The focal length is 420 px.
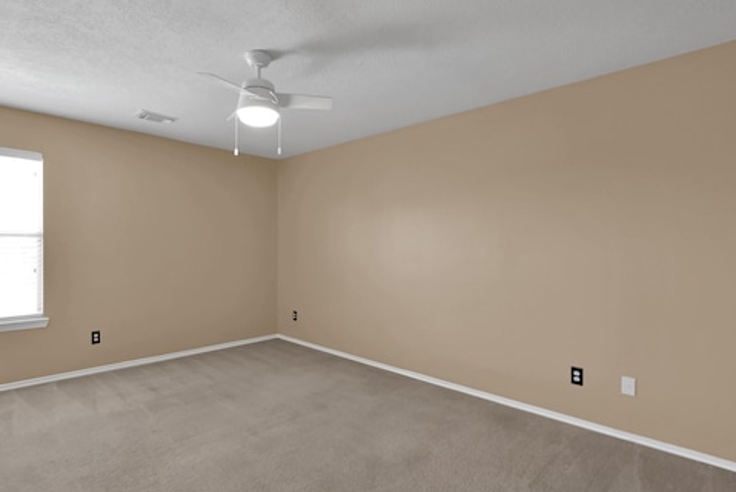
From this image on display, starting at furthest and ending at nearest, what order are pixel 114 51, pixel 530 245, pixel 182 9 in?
pixel 530 245 > pixel 114 51 > pixel 182 9

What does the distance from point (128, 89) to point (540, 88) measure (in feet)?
10.7

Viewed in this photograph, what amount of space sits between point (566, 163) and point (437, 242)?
50.3 inches

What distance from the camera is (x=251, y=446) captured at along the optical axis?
8.82 ft

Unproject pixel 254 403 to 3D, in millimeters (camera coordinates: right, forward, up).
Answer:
(-973, 3409, -1329)

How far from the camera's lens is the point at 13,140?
3438 millimetres

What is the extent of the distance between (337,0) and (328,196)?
3.11 metres

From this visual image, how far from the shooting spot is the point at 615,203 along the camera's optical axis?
3.19 meters

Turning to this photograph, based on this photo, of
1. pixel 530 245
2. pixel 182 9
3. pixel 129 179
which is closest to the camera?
pixel 182 9

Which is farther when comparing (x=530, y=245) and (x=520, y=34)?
(x=530, y=245)

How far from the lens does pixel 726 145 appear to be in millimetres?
2819

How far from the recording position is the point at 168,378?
3908 millimetres

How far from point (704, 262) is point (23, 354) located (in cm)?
538

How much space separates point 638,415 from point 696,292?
0.91 metres

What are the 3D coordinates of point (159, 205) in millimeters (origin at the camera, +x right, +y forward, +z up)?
(-2400, 4504, 466)

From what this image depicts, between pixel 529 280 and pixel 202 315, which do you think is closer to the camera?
pixel 529 280

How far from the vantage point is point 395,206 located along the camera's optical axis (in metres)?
4.50

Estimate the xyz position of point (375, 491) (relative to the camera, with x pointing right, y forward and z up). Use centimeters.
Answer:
(3, 228, -134)

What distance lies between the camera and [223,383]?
3.85m

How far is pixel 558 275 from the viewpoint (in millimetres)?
3444

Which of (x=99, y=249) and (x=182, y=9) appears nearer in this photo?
(x=182, y=9)

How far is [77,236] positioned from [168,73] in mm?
2121

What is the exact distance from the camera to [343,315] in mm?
4998
